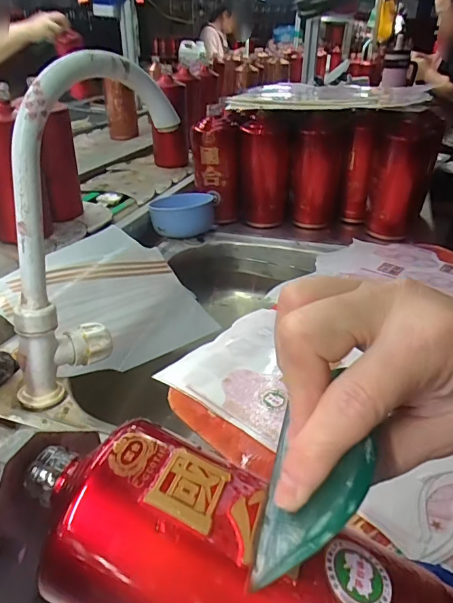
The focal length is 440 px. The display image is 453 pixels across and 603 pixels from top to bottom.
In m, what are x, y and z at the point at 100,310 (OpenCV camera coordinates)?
(-0.155, 0.012, 0.536)

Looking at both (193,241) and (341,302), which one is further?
(193,241)

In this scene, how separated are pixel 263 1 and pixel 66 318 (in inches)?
84.57

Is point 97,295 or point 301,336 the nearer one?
point 301,336

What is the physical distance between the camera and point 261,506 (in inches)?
7.26

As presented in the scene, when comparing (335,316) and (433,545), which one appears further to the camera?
(433,545)

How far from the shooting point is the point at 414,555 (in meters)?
0.28

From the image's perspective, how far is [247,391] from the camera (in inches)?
15.79

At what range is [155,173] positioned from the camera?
92.3 cm

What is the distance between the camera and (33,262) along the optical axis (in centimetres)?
35.2

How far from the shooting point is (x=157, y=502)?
17.6 centimetres

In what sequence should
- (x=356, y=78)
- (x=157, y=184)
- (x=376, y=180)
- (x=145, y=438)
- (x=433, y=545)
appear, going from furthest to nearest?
(x=356, y=78) → (x=157, y=184) → (x=376, y=180) → (x=433, y=545) → (x=145, y=438)

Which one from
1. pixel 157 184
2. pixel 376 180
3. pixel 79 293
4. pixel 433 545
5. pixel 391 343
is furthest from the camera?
pixel 157 184

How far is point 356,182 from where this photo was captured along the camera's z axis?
2.442 feet

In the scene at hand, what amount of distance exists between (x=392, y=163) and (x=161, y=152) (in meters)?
0.48

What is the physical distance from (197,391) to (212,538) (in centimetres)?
23.9

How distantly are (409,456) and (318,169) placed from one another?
64.5cm

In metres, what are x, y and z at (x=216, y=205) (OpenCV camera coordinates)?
(-0.017, -0.169, 0.759)

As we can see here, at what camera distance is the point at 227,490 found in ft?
0.61

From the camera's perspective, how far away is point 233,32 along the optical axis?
2430 mm

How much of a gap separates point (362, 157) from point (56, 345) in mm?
554

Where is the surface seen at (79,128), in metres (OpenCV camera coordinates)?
(-0.387, -0.454, 1.134)

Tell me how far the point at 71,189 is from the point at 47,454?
21.85 inches
